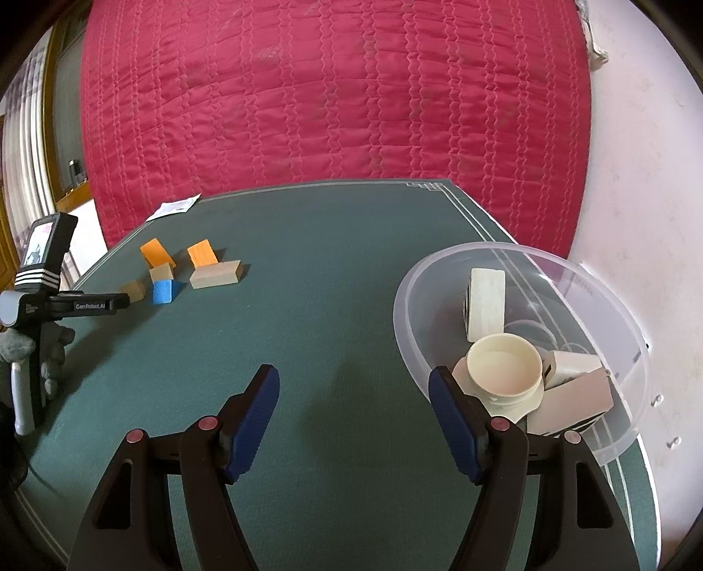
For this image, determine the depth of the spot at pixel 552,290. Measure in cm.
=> Estimated at 23.2 cm.
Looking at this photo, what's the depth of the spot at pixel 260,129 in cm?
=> About 55.6 cm from the camera.
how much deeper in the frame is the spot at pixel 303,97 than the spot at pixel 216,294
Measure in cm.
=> About 24.6 cm further away.
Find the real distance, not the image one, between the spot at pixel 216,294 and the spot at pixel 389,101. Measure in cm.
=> It's about 57.1 cm.
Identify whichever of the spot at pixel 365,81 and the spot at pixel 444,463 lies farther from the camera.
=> The spot at pixel 365,81 lies farther out.
